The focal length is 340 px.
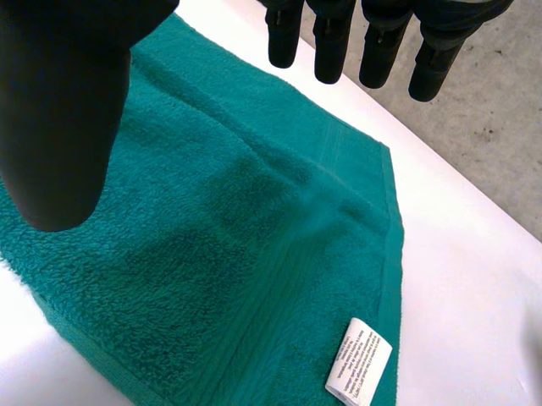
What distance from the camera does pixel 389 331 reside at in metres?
0.208

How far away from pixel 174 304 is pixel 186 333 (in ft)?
0.048

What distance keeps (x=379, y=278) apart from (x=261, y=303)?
4.25 inches

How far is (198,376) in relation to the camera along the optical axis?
0.136 metres

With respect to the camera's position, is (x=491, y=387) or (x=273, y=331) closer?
(x=273, y=331)

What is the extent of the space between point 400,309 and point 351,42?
55.8 centimetres

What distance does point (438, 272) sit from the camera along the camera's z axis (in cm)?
29.7

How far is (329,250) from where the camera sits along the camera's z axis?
0.229 metres

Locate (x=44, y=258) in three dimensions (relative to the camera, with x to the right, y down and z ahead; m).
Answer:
(-0.094, 0.025, 0.140)

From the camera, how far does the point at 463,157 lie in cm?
56.1

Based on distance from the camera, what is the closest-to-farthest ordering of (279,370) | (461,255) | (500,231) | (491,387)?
(279,370), (491,387), (461,255), (500,231)

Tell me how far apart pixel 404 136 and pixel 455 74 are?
0.424 feet

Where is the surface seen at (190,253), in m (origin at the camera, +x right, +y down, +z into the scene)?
(-0.040, 0.027, 0.172)

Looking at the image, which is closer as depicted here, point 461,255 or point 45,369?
point 45,369

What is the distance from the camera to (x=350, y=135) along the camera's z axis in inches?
15.99

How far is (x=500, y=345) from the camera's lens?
0.873 ft

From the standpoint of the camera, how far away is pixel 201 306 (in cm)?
15.6

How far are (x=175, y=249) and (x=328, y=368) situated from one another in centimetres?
9.6

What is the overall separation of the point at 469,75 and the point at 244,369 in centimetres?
57.6

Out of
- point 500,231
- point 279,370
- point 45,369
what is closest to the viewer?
point 45,369

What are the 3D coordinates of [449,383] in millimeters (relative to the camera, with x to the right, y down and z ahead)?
(114, 115, 207)

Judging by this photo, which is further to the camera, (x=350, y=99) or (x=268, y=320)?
(x=350, y=99)

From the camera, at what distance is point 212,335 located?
0.490 ft
